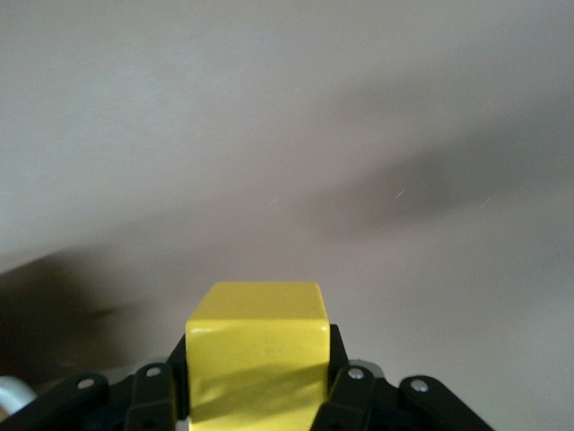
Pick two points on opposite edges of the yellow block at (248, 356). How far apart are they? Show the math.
Real size ≈ 4.9 cm
Endpoints: (186, 356), (328, 356)
Apparent size = 328 - 186 = 142 px
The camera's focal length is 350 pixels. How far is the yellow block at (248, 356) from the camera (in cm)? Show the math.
Depth = focal length * real size / apparent size = 350 * 4.9 / 142 = 12.1 cm
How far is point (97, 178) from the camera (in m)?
0.37
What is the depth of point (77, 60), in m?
0.33
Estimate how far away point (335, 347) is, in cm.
13.2
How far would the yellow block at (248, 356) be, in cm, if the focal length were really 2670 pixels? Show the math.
Depth = focal length * real size / apparent size = 2670 * 4.9 / 142 = 92.1 cm
